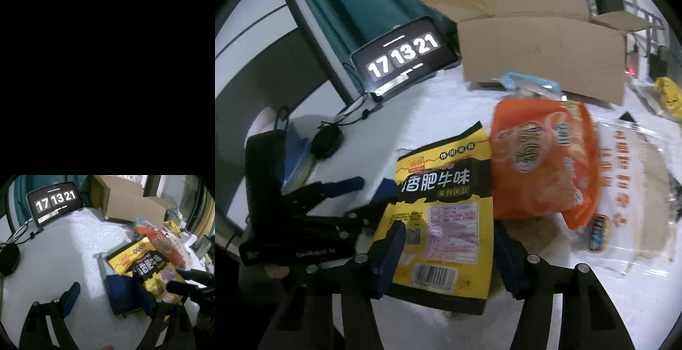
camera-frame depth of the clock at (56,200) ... 9 inches
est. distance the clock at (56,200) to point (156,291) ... 17 inches
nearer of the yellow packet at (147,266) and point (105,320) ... Point (105,320)
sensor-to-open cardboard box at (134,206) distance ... 9 inches
